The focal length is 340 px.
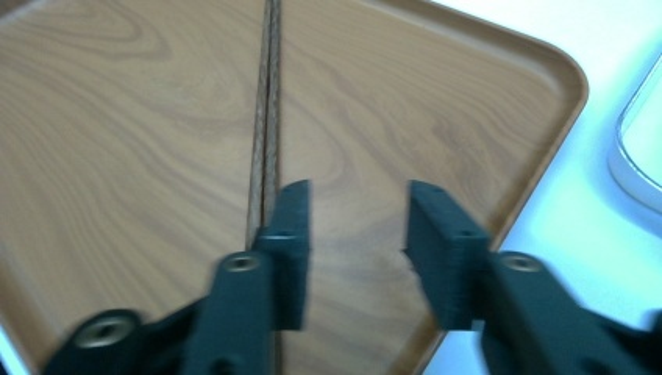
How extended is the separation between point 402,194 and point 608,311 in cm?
8.9

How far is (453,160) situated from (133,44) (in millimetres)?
224

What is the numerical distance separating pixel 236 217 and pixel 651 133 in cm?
20.3

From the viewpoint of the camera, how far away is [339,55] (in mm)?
207

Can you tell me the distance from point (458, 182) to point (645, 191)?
0.073 meters

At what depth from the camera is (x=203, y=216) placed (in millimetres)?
159

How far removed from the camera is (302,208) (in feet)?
0.292

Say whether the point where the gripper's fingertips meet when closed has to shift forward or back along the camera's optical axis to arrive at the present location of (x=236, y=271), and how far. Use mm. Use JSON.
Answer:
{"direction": "back", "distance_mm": 45}

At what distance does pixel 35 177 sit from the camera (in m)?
0.181

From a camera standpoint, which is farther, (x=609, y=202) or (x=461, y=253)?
(x=609, y=202)

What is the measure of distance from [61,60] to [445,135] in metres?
0.257

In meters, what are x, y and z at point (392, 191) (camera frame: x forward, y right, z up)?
(0.157, 0.029, -0.002)

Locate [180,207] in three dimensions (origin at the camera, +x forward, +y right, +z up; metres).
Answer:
(0.163, -0.072, -0.010)

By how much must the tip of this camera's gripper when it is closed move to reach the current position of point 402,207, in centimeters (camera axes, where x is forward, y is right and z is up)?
(4.1, 2.3, -0.2)

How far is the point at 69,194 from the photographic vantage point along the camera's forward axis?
0.173 meters

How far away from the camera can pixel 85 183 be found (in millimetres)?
176

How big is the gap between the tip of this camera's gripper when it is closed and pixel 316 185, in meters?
0.053

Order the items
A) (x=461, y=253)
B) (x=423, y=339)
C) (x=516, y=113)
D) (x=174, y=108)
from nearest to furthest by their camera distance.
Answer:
1. (x=461, y=253)
2. (x=423, y=339)
3. (x=516, y=113)
4. (x=174, y=108)

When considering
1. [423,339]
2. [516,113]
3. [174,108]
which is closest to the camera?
[423,339]

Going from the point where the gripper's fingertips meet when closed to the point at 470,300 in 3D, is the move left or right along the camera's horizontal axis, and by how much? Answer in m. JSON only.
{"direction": "right", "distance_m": 0.022}

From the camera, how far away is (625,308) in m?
0.127

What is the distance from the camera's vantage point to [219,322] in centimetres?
5.4

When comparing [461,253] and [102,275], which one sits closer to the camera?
[461,253]

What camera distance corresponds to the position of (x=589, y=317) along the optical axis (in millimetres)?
54

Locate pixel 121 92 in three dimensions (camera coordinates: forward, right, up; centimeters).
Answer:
(20.8, -12.9, 5.8)

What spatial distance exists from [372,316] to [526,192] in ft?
0.267
